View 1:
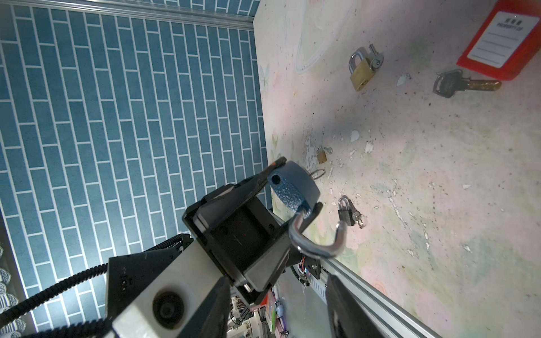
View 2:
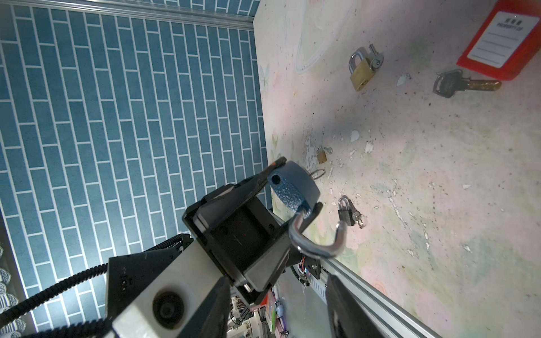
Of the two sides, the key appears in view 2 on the right.
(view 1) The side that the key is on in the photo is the right.
